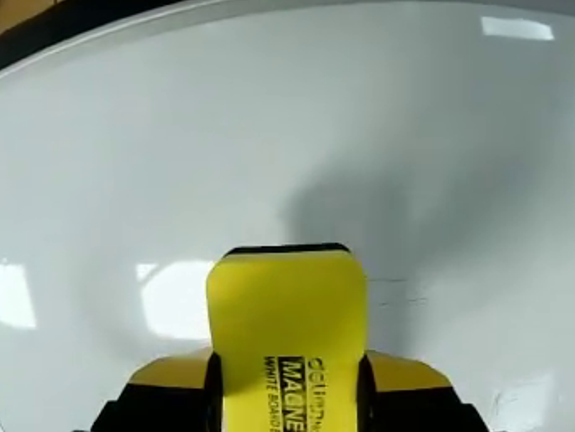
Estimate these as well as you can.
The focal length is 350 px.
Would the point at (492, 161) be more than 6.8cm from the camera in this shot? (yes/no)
yes
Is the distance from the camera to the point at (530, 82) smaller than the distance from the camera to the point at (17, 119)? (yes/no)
yes
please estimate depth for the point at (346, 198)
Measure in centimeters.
about 16cm
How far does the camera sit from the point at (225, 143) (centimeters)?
about 17cm
